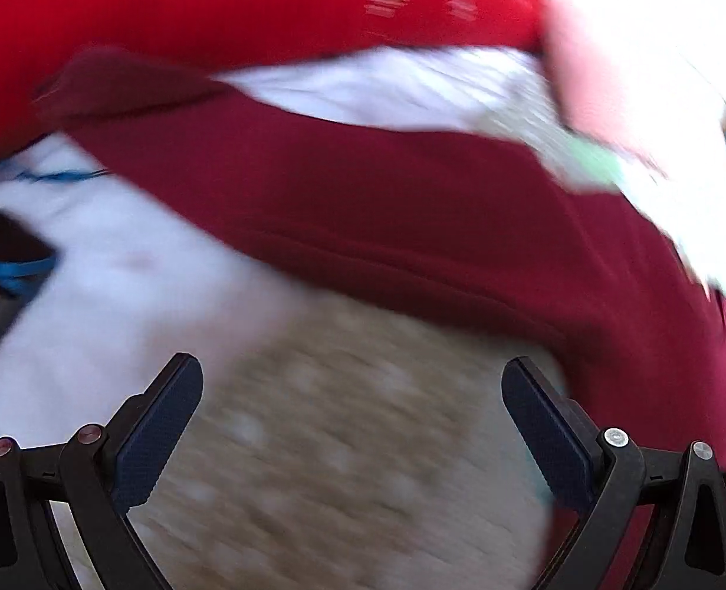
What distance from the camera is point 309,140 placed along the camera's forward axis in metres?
0.191

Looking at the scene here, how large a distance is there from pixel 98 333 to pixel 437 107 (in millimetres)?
296

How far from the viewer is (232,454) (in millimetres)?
112

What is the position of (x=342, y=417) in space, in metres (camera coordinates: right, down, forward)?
(-0.007, 0.045, 0.130)

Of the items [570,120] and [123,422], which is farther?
[570,120]

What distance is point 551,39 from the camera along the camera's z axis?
1.211ft

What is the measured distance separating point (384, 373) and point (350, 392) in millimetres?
16

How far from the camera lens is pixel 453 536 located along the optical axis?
116 millimetres

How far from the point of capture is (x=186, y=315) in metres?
0.142

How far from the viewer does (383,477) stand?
122mm

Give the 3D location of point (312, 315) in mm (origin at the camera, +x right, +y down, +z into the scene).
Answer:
(-21, 8, 147)

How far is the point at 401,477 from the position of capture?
0.407ft

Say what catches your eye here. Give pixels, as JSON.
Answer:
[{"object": "blue cord", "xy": [3, 278]}]

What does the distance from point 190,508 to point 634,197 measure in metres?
0.433

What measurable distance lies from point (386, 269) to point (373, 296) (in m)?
0.014

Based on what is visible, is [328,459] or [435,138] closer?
[328,459]

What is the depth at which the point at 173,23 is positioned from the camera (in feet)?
0.474

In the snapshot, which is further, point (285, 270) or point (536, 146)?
point (536, 146)
